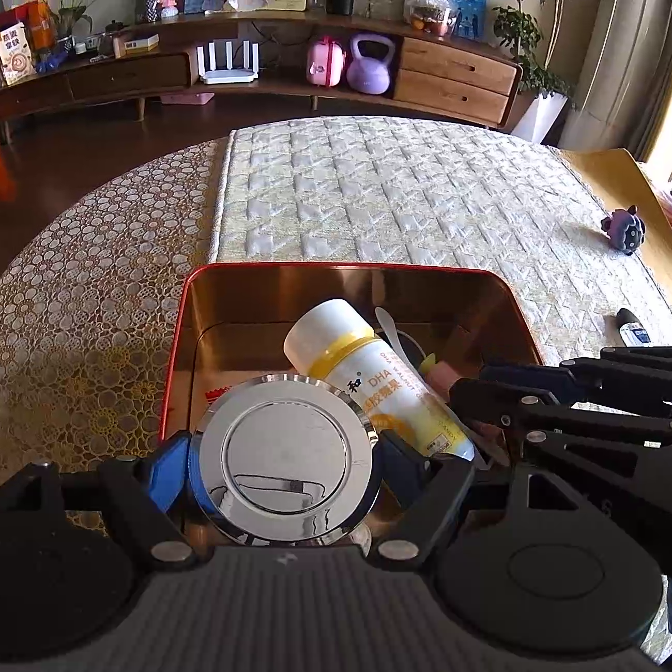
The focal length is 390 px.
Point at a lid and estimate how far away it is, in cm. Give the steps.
Pixel: (282, 468)
Endpoints: (189, 460), (373, 457)
Size in pixels = √((373 − 189)² + (460 − 457)²) = 184 px
Real size ≈ 6.5 cm
Distance = focal length × real size / size in pixels = 390 × 6.5 / 184 = 13.8 cm
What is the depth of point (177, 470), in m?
0.120
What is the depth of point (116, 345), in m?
0.245
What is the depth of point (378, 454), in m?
0.133
